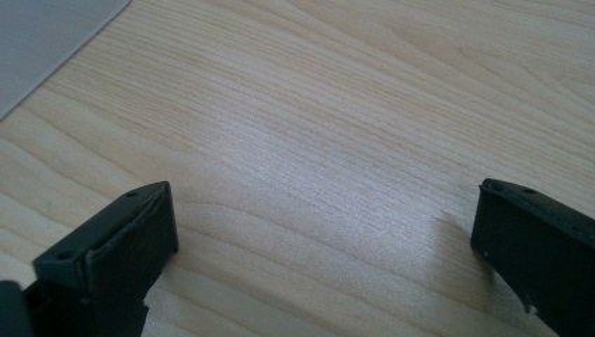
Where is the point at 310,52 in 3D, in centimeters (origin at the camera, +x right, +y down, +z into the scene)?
(0.6, -5.1, 13.4)

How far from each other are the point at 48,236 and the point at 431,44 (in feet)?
0.540

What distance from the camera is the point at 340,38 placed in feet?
0.452

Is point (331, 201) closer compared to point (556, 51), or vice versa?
point (331, 201)

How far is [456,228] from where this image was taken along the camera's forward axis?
3.88 inches

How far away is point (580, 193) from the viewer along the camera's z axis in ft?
0.341

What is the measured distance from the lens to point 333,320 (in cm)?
8.7

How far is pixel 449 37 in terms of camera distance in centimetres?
13.8

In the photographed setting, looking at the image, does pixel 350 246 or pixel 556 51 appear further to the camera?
pixel 556 51

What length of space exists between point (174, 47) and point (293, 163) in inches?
3.14

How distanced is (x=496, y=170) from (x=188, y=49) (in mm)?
133

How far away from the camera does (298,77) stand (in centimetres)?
12.7

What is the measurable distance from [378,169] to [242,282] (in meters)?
0.059

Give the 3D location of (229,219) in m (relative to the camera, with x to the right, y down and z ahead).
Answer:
(-0.022, 0.017, 0.100)

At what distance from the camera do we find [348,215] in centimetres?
10.0

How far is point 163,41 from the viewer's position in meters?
0.137
